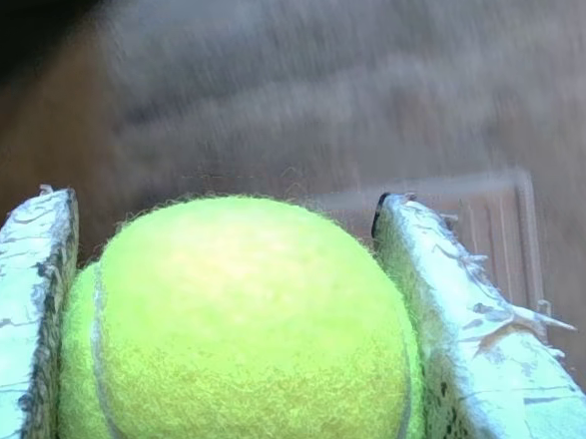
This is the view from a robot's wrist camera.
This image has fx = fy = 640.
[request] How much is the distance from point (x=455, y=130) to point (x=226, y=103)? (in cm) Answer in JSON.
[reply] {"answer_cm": 25.0}
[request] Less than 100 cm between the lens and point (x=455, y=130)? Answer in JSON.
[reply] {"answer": true}
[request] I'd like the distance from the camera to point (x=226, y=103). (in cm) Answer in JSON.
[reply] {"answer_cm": 69.2}
